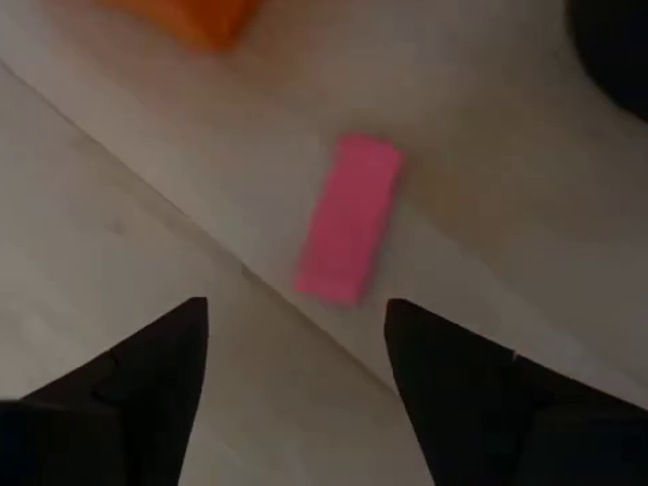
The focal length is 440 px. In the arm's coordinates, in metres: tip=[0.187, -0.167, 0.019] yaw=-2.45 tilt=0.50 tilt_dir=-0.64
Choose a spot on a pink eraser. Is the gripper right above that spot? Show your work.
Pink eraser: pixel (351, 213)
Going straight down, the gripper lands at: (310, 320)
Offset right in the picture ≈ 0.013 m
Offset up in the picture ≈ 0.033 m
Picture right, in the arm's axes = (cos(yaw), sin(yaw)) = (cos(-2.45), sin(-2.45)) = (-0.770, -0.638)
Picture up, in the arm's axes = (-sin(yaw), cos(yaw)) = (0.638, -0.770)
Move = offset right × picture right + offset up × picture up = 0.013 × (-0.770, -0.638) + 0.033 × (0.638, -0.770) = (0.011, -0.034) m
Goal = tip + move = (0.187, -0.167) + (0.011, -0.034) = (0.198, -0.201) m
Distance to move = √(0.011² + (-0.034)²) = 0.036 m
Lined up (within 0.02 m)? 0.036 ≥ 0.02, so no
